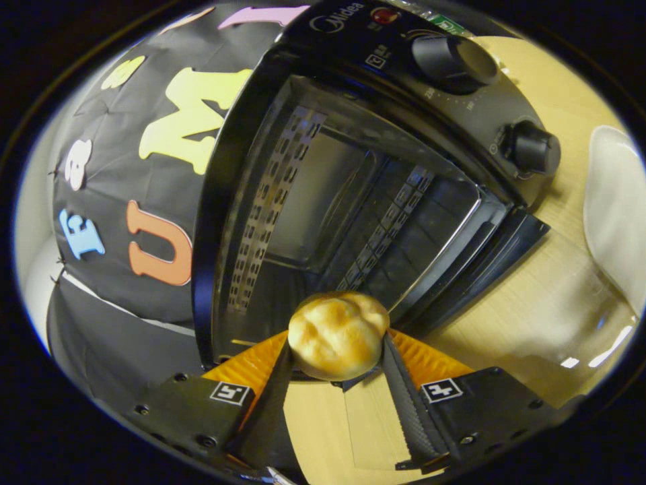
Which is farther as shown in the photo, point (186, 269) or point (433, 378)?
point (186, 269)

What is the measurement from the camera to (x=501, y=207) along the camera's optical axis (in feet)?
0.382

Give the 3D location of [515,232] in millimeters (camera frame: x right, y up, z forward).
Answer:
(148, 10, 116)

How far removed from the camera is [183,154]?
438 millimetres

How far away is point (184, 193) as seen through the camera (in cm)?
49.0

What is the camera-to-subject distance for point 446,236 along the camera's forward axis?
160mm

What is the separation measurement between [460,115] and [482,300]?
186mm

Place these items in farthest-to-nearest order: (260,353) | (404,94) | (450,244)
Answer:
1. (450,244)
2. (260,353)
3. (404,94)

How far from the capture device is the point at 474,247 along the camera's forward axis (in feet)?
0.460

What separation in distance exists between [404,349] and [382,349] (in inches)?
0.83

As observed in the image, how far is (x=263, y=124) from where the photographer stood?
70 mm

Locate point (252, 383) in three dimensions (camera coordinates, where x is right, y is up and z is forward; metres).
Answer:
(-0.032, -0.070, 0.071)

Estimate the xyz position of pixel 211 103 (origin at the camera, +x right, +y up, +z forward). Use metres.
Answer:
(-0.297, 0.413, 0.388)

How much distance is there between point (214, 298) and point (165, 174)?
564mm

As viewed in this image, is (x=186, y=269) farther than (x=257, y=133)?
Yes

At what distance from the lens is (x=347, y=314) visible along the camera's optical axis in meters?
0.124

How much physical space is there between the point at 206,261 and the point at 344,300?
0.087m

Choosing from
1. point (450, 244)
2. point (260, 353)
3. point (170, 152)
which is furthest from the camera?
point (170, 152)

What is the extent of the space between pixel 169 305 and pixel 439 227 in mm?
934

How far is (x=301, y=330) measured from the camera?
11.8 centimetres

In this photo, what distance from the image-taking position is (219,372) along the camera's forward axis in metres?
0.076

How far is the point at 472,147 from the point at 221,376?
17.6 cm

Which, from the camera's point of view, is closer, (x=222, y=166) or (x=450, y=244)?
(x=222, y=166)
